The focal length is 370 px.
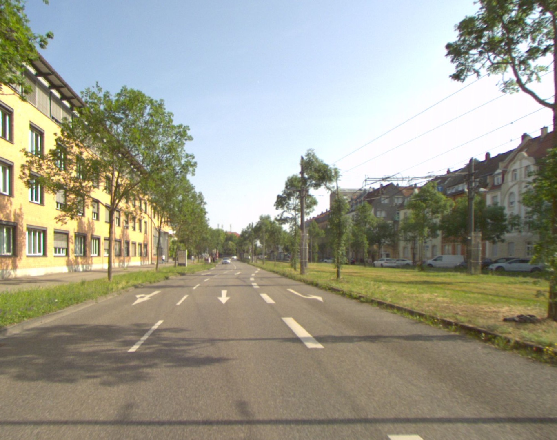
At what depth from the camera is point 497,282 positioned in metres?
21.1

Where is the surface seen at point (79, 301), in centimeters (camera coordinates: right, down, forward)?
(-654, 266, 1112)

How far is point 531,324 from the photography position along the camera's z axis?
24.1ft

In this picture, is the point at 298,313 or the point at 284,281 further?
the point at 284,281

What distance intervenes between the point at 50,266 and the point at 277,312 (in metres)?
21.0

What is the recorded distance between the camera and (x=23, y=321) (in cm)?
773

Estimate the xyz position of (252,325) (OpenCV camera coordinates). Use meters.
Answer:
(-0.64, 2.48, 8.52)

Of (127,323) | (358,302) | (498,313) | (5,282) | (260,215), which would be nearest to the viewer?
(127,323)

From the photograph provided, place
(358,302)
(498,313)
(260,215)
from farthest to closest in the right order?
1. (260,215)
2. (358,302)
3. (498,313)

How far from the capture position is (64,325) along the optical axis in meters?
8.51

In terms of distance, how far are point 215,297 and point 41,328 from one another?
727 centimetres

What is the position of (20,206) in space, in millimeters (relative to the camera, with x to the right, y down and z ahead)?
(-15683, -907, 20565)

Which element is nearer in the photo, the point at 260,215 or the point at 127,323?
the point at 127,323

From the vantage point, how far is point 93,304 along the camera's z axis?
11764 mm

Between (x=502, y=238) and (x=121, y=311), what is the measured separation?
46.4 metres

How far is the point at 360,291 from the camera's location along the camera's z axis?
14.0m

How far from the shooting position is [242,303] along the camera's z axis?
12.4 metres

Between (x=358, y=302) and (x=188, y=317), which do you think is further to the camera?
(x=358, y=302)

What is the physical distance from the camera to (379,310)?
424 inches

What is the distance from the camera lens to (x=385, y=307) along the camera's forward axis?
1074 centimetres

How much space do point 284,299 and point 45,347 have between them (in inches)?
337

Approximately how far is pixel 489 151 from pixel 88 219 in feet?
208

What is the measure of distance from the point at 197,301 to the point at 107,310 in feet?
10.7
